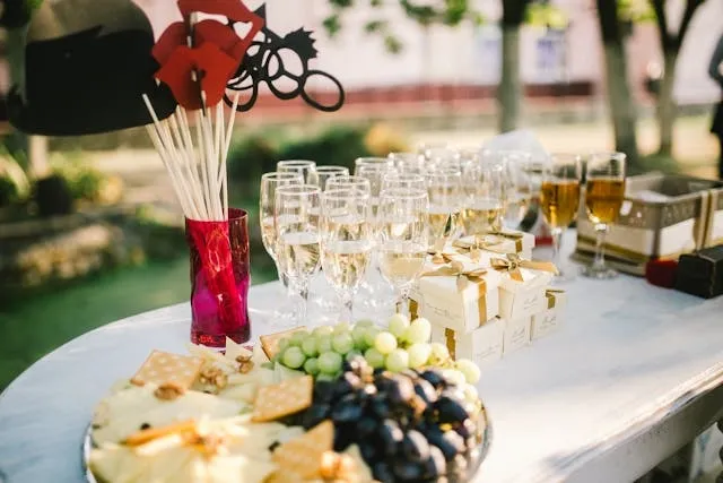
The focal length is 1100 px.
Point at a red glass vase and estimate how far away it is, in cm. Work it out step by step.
Location: (219, 279)
Edge pixels: (219, 347), (231, 208)
Size in the image = √((231 - 219)² + (347 - 208)²) = 140 px
Physical size ≈ 15.4 cm
Distance = focal length · physical size / size in the image = 1100 · 15.4 / 140 = 121.0 cm
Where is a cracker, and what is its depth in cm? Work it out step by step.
Location: (168, 370)
Edge pixels: (136, 372), (200, 368)
Size in the image = √((200 - 136)² + (372 - 368)²) = 64 px
Physical size ≈ 6.1 cm
Distance = focal length · physical size / size in the image = 1100 · 6.1 / 64 = 104.8 cm
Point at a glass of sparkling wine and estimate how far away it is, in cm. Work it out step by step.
Location: (270, 231)
Edge pixels: (271, 172), (281, 325)
Size in the image = √((281 - 271)² + (325 - 172)²) = 153 px
Physical size ≈ 17.4 cm
Distance = focal length · physical size / size in the image = 1100 · 17.4 / 153 = 125.1 cm
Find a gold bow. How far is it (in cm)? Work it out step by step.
Location: (519, 264)
Edge pixels: (490, 262), (556, 268)
Size in the image = √((556 - 490)² + (268 - 262)²) = 66 px
Physical size ≈ 7.3 cm
Distance = focal length · physical size / size in the image = 1100 · 7.3 / 66 = 121.7 cm
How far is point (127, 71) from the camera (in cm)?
116.1
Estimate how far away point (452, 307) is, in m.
1.151
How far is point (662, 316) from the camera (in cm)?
134.1
